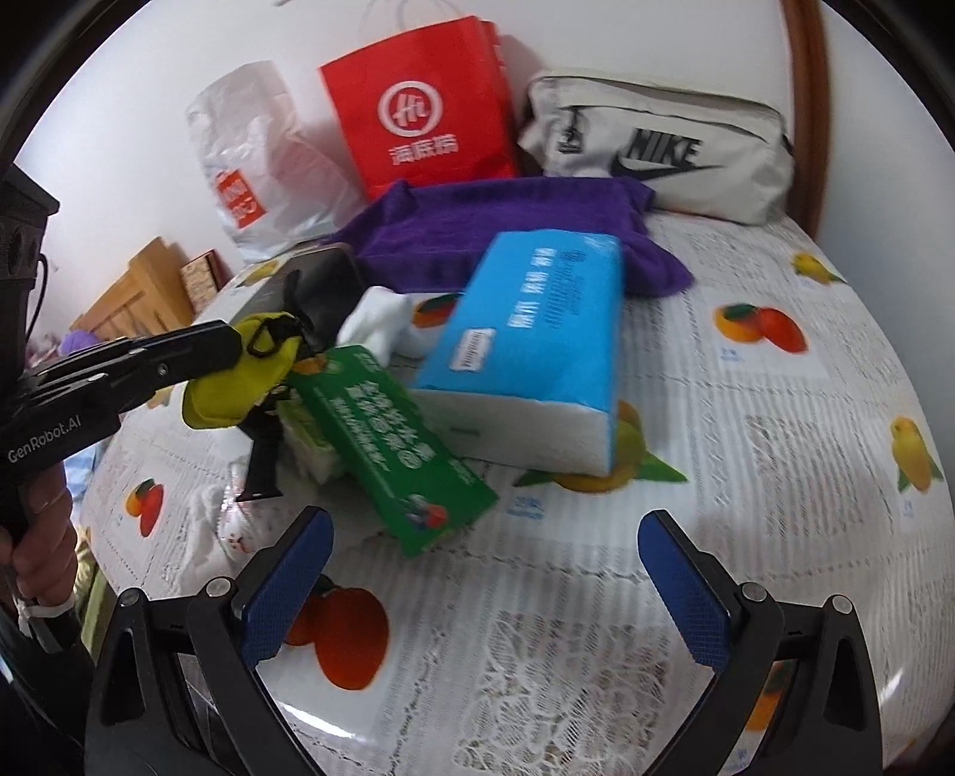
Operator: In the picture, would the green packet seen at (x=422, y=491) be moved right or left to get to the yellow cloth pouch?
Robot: left
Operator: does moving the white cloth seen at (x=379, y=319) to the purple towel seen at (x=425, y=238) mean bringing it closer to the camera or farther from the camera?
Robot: farther
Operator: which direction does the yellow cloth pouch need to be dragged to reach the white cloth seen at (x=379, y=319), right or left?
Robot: right
